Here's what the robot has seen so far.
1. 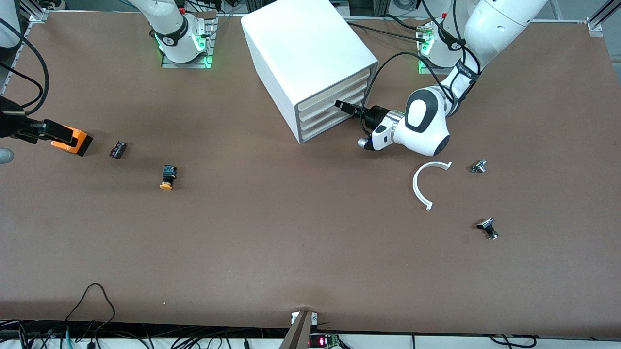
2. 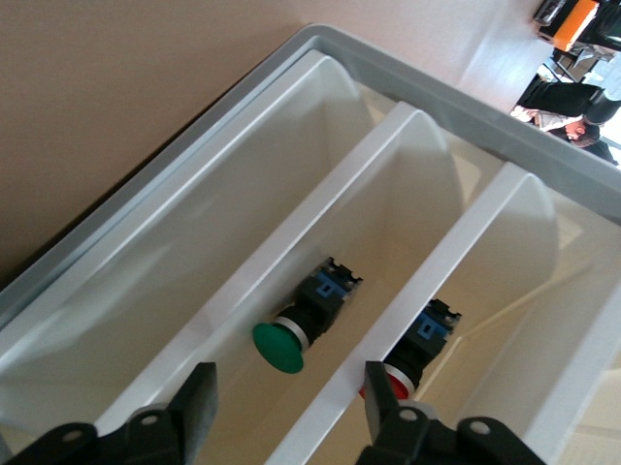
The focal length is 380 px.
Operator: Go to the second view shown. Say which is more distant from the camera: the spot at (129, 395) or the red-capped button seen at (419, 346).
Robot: The red-capped button seen at (419, 346).
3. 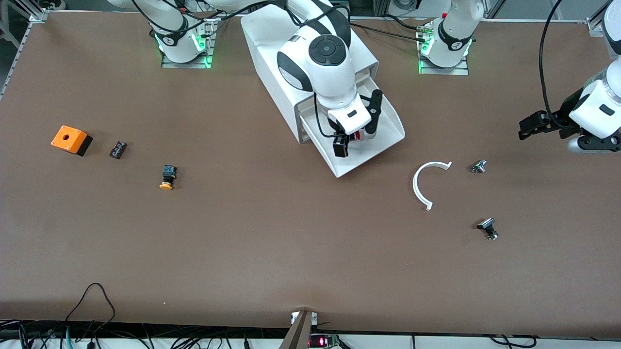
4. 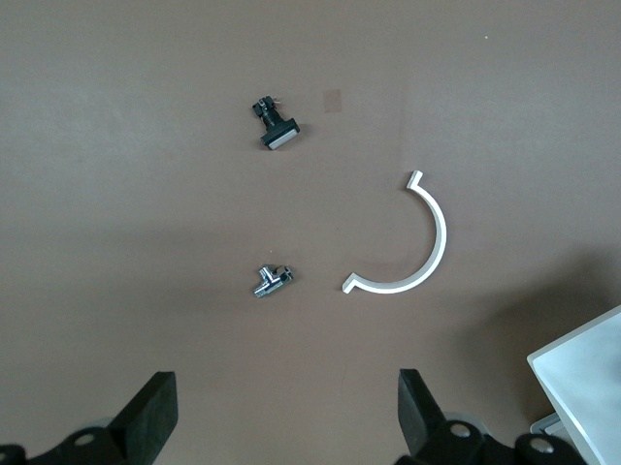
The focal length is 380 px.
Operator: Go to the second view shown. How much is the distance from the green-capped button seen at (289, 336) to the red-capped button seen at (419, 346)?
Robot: 7.6 cm.
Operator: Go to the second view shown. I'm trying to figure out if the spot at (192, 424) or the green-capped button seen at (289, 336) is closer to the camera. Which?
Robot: The spot at (192, 424).
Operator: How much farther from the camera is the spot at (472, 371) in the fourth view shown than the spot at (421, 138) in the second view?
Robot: 34.3 cm.
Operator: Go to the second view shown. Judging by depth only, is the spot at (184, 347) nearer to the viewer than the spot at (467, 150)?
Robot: Yes.
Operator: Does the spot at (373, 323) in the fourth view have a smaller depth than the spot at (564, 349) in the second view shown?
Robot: No.
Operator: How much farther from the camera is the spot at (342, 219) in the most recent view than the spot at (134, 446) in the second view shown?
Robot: 43.1 cm.
